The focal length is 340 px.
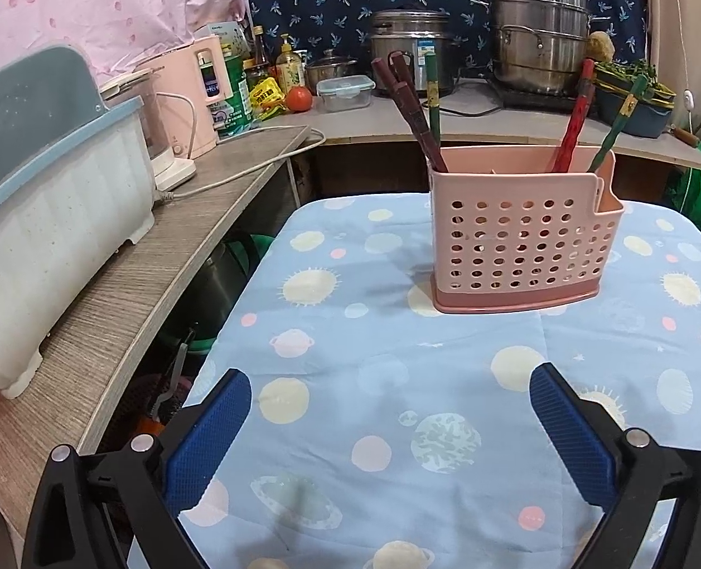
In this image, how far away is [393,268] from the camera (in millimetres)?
389

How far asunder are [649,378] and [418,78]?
873 mm

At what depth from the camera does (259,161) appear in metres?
0.54

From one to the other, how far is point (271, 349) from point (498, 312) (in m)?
0.23

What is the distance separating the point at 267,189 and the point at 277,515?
667mm

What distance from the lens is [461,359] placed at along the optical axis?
28.5cm

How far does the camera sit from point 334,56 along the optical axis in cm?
98.0

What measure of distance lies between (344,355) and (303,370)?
41 millimetres

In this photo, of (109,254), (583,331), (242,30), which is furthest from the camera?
(242,30)

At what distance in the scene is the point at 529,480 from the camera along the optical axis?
19.2cm

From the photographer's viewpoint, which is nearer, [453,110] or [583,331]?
[583,331]

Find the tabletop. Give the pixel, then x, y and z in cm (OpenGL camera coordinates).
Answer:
[441, 463], at (6.3, -13.2, -22.0)

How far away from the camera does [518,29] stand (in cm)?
58.6

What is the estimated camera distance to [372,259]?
0.41 metres

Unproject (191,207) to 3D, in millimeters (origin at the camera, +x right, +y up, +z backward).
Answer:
(-235, 108, -453)

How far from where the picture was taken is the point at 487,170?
0.931 ft

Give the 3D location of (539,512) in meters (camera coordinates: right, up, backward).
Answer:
(0.125, -0.163, -0.173)

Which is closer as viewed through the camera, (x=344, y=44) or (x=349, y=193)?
(x=349, y=193)
